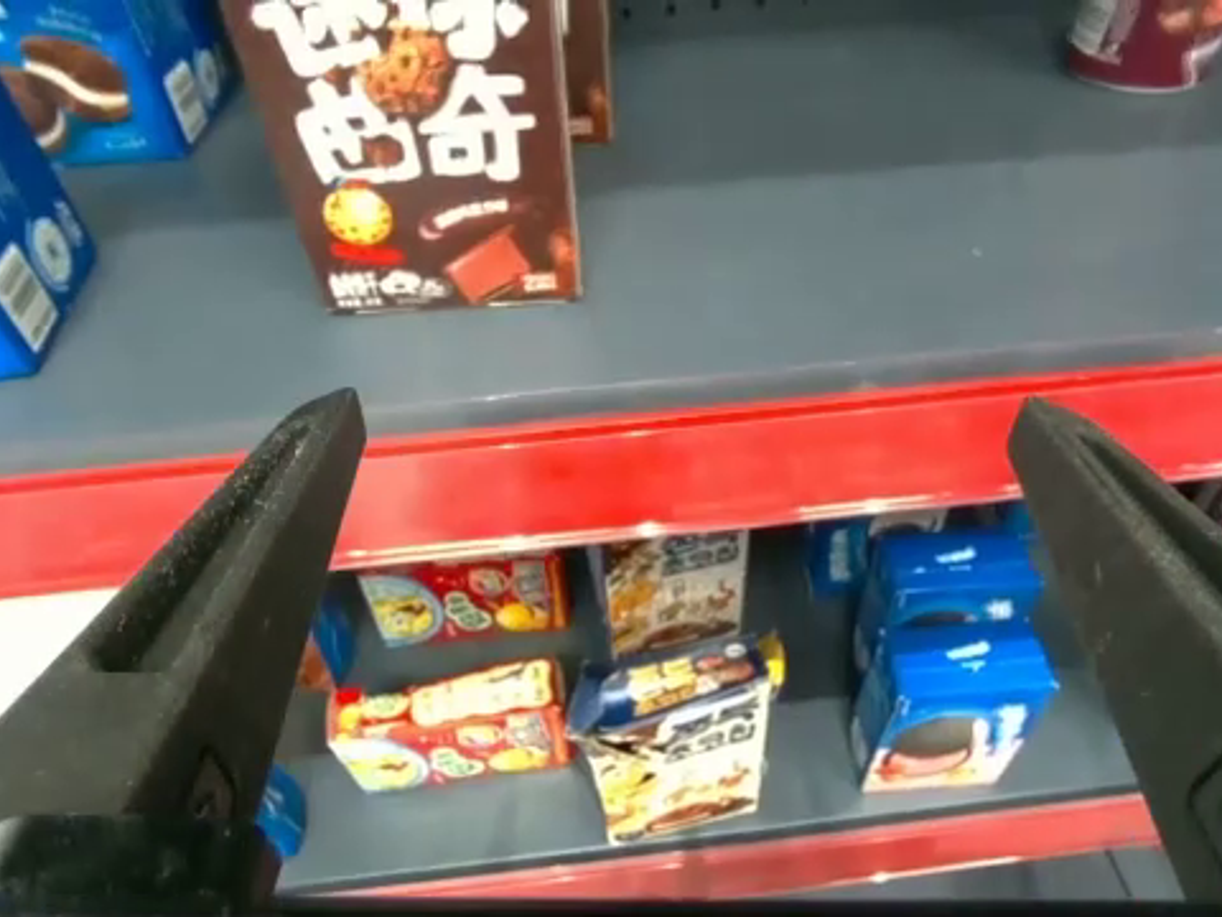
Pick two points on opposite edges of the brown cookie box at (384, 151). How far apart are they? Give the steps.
Real size ≈ 8.9 cm
Opposite edges: (275, 158), (570, 140)
Size in pixels = √((570 − 275)² + (158 − 140)²) = 296 px
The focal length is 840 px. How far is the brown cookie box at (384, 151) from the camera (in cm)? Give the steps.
Distance from the camera = focal length × real size / size in pixels = 840 × 8.9 / 296 = 25.3 cm
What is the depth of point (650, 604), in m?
0.566
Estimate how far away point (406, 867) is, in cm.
51.8
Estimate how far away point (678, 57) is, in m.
0.415
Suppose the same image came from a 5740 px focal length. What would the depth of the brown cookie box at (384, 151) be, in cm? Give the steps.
Distance from the camera = focal length × real size / size in pixels = 5740 × 8.9 / 296 = 172.6 cm
